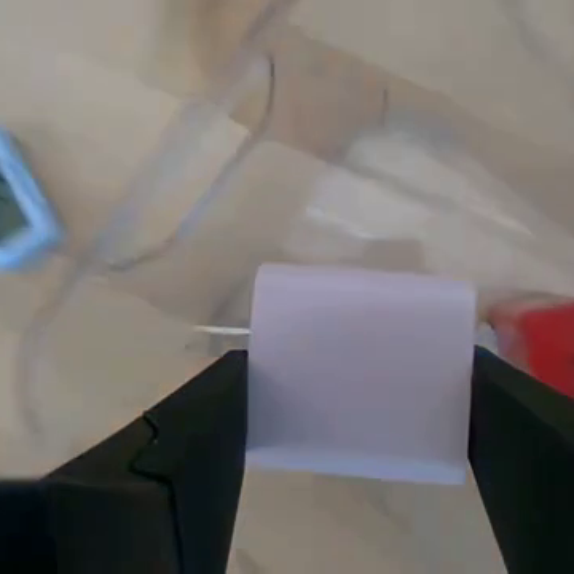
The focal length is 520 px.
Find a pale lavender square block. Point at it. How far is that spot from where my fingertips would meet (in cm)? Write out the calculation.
Where the fingertips would meet: pixel (360, 372), depth: about 10.9 cm
Pale lavender square block: pixel (359, 370), depth: about 9.8 cm
Ahead = object depth - fingertip depth = 9.8 - 10.9 = -1.1 cm
Right of the fingertips: about -0.1 cm
Down from the fingertips: about -0.2 cm
Straight-line distance = sqrt(ahead^2 + right^2 + down^2) = sqrt((-1.1)^2 + (-0.1)^2 + (-0.2)^2) = 1.1 cm
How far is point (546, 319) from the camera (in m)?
0.16
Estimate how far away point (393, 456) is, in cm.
9.7
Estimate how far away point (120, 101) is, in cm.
24.4
